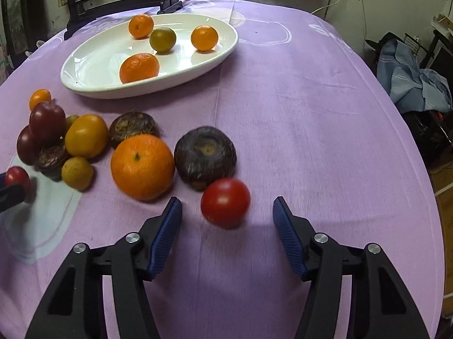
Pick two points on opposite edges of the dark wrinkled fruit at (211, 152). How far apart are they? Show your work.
Real size ≈ 4.2 cm
Endpoints: (177, 170), (232, 142)
Size in pixels = sqrt((232 - 177)^2 + (170 - 142)^2) = 62 px
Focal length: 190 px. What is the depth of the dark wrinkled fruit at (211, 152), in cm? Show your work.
Distance = focal length * real size / size in pixels = 190 * 4.2 / 62 = 12.9 cm
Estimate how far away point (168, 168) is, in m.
0.115
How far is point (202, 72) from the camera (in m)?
0.181
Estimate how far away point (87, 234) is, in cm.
10.1
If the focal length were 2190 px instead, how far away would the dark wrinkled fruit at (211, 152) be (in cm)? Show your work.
Distance = focal length * real size / size in pixels = 2190 * 4.2 / 62 = 148.4 cm
